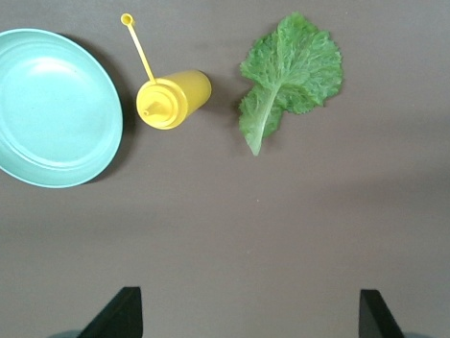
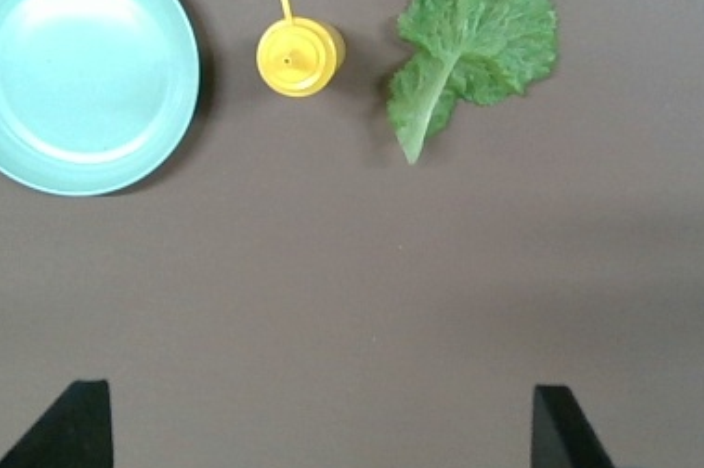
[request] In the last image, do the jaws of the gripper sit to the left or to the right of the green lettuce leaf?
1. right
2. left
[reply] 2.
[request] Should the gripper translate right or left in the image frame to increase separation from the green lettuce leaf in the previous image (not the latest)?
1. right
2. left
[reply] 2.
